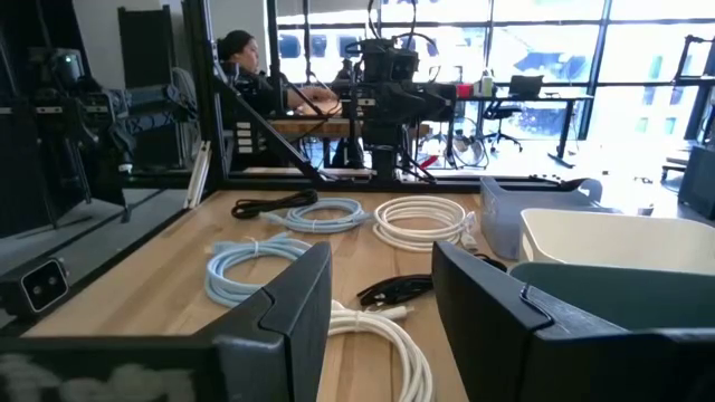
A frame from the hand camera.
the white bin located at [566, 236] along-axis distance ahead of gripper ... 301 mm
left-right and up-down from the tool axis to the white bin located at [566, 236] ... 246 mm to the right, 141 mm down
